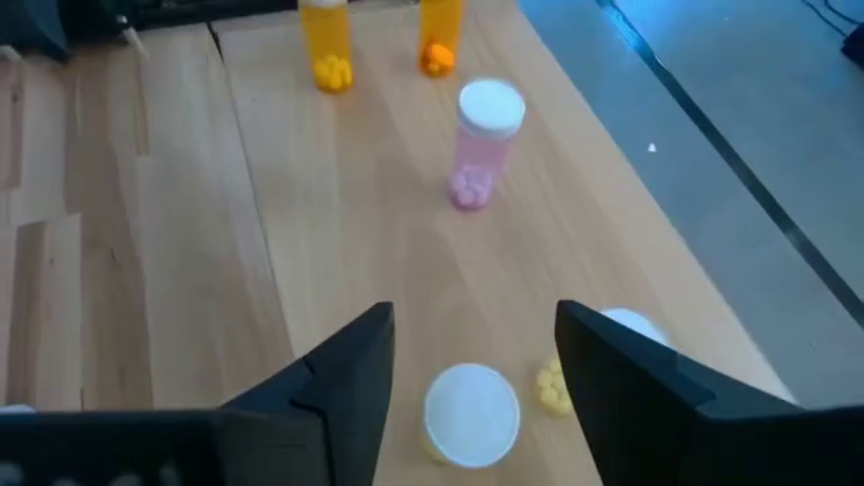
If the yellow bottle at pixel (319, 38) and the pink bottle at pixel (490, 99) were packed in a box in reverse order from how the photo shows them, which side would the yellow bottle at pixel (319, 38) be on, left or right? right
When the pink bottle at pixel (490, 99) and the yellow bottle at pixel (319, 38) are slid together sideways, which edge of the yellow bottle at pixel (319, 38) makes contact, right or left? right
